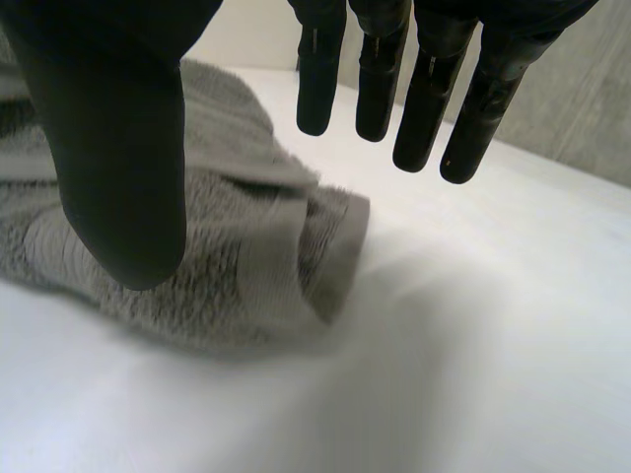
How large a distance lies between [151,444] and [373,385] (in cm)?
7.8

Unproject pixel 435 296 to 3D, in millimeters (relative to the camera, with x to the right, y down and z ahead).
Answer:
(65, 33, 205)

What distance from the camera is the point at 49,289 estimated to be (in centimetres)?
15.4

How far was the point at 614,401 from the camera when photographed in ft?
0.539

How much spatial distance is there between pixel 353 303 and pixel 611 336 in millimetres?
144

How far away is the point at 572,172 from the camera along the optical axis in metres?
0.537

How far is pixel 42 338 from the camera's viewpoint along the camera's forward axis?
0.135m

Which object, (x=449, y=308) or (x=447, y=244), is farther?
(x=447, y=244)

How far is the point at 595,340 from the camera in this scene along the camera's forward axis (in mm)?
200

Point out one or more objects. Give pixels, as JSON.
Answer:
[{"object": "towel", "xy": [228, 256]}]

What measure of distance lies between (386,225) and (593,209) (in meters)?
0.275

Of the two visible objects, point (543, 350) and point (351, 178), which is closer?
point (543, 350)

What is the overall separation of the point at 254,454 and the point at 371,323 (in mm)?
79

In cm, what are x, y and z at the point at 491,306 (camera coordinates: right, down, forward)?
(9.6, 4.0, 20.7)

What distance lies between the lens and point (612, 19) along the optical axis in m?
0.498

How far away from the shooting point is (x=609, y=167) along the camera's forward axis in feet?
1.752

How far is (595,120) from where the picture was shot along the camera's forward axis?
53.3 centimetres

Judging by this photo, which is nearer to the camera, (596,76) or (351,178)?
(351,178)
